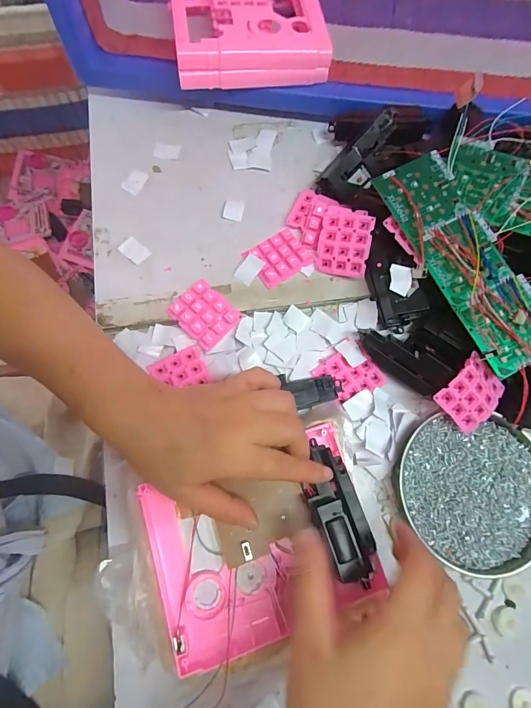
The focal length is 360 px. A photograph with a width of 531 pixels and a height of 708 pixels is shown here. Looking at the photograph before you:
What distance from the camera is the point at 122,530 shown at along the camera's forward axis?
1.030 feet

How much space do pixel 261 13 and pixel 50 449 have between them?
1.706 ft

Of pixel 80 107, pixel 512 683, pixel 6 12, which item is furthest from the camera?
pixel 80 107

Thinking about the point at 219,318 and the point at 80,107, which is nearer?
the point at 219,318

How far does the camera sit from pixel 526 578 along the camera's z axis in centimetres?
31.9

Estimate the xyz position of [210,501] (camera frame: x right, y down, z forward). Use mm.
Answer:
(-40, 106, 259)

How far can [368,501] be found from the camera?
1.064 ft

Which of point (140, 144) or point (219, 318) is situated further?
point (140, 144)

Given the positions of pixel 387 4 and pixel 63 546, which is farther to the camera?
pixel 387 4

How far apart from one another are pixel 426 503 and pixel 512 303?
19.6cm

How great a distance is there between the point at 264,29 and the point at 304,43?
1.82 inches

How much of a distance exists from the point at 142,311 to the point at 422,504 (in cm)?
31.6

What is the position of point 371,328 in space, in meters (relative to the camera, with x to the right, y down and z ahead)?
(0.106, -0.026, 0.361)

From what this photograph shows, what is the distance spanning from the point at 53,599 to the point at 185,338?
26.9cm

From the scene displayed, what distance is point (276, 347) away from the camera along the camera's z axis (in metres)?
0.36

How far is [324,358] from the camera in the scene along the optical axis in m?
0.36

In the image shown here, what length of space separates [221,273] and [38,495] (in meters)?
0.27

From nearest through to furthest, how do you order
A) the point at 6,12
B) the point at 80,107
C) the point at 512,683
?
the point at 512,683 < the point at 6,12 < the point at 80,107

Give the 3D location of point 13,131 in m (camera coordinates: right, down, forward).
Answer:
(-0.743, -0.656, 1.069)

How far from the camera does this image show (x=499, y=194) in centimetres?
34.0

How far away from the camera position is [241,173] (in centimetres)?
41.4

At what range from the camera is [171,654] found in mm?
262

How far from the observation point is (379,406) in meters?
0.34
